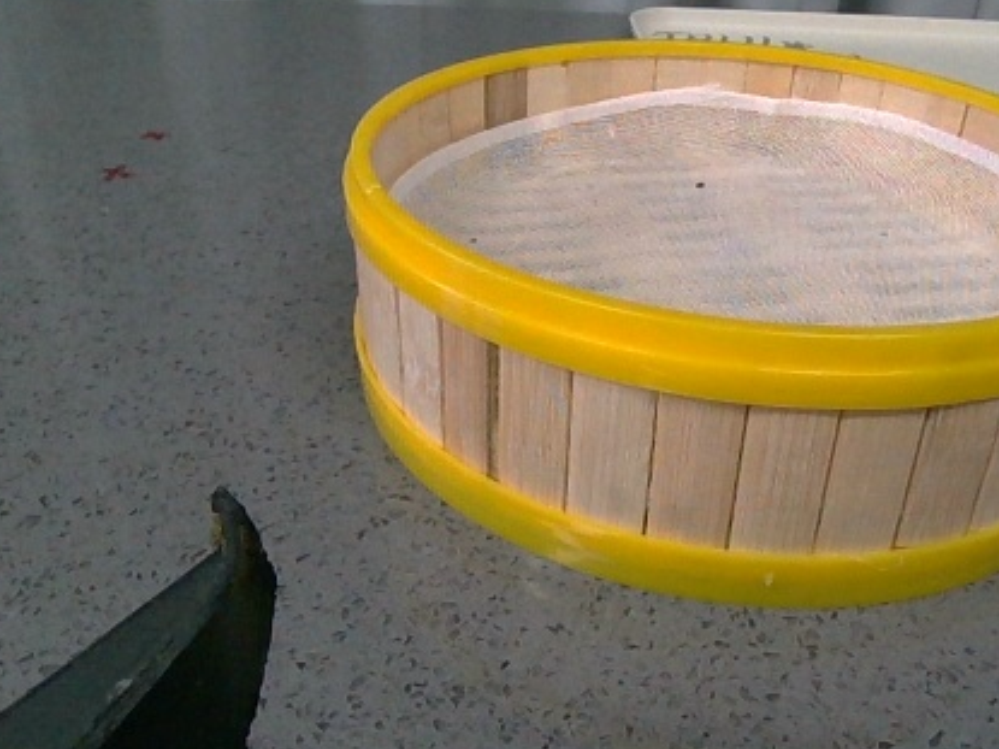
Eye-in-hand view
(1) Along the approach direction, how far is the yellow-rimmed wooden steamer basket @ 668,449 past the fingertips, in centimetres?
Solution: 7.8 cm from the fingertips.
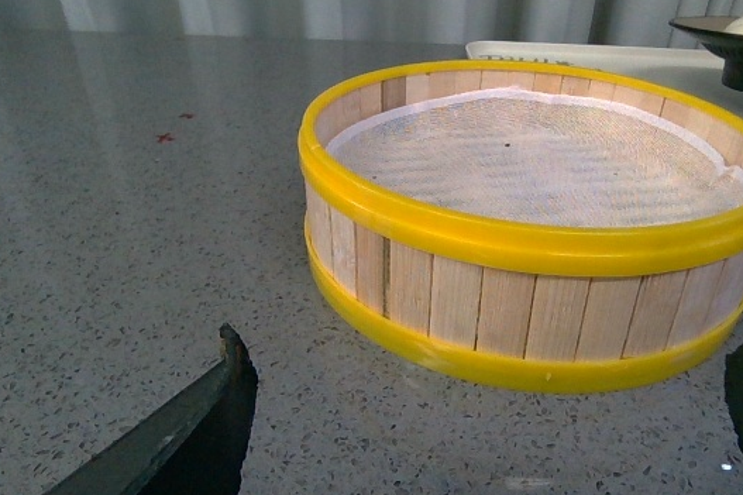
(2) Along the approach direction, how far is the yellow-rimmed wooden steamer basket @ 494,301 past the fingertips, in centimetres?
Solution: 7.6 cm from the fingertips.
